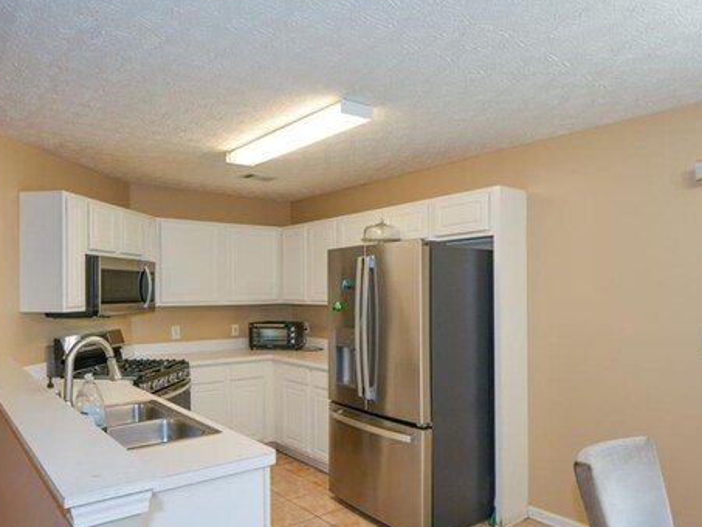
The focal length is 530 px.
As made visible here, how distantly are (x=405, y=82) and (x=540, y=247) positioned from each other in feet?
4.94

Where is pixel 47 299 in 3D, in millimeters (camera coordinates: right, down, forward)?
(-1779, 214, 3003)

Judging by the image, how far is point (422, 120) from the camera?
9.47 ft

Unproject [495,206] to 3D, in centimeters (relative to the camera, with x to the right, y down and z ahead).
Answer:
(86, -33, 323)

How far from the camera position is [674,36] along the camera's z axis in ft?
6.59

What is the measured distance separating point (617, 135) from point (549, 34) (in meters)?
1.26

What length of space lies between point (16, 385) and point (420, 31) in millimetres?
2109

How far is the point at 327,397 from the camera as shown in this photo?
4.00 m

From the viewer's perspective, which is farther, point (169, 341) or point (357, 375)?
point (169, 341)

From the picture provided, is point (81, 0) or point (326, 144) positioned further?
point (326, 144)

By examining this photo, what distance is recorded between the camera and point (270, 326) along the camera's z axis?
4.92 meters

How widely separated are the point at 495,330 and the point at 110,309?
8.17ft

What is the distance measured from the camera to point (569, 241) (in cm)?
319

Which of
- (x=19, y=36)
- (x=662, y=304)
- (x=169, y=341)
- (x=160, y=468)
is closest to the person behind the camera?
(x=160, y=468)

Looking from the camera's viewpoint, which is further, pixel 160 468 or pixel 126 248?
pixel 126 248

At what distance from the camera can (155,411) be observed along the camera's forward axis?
2418mm

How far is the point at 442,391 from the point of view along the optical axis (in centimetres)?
305

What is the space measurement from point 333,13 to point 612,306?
220 centimetres

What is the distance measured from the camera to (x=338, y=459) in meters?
3.48

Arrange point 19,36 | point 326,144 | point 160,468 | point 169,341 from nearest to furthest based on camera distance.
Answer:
point 160,468
point 19,36
point 326,144
point 169,341

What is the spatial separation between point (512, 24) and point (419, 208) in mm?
1830

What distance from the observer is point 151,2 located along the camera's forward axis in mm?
1663

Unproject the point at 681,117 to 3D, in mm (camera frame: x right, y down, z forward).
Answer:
(1641, -727, 2760)
